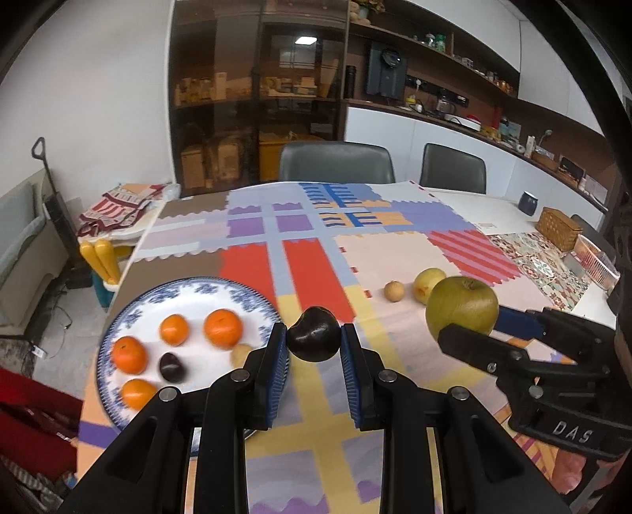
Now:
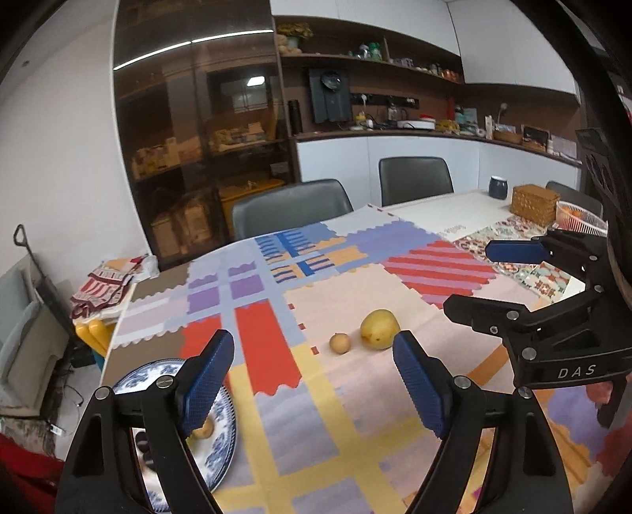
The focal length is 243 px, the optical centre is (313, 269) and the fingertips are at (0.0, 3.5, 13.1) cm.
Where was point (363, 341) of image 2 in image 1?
[415, 294]
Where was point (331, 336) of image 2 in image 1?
[386, 283]
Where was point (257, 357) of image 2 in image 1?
[308, 290]
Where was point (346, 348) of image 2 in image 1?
[400, 297]
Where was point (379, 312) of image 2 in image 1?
[435, 269]
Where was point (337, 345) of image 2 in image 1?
[392, 292]
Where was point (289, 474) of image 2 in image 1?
[342, 413]
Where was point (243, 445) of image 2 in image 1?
[293, 380]
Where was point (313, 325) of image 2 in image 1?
[364, 271]
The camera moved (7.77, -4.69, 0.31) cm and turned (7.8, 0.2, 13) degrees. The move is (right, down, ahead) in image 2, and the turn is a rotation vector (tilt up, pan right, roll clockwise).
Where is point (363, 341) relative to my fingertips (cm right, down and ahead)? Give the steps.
Same point in image 1: (415, 294)
Lens distortion: too large to triangulate
Estimated depth ~ 28.0 cm
Right of the camera ~ 6.0 cm
Down from the camera ~ 8.7 cm
From the fingertips = (right, down, depth) - fingertips = (6.0, 8.7, 28.0) - (0.0, 3.5, 13.1) = (6.0, 5.2, 14.9) cm
Between the fingers? no
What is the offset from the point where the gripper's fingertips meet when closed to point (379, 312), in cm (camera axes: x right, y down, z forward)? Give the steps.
Same point in image 1: (435, 269)
Lens distortion: too large to triangulate
Estimated depth ~ 27.8 cm
Right of the camera ~ 7.9 cm
Down from the camera ~ 5.1 cm
From the fingertips = (right, down, depth) - fingertips = (7.9, 5.1, 27.8) - (0.0, 3.5, 13.1) = (7.9, 1.6, 14.7) cm
Between the fingers? no
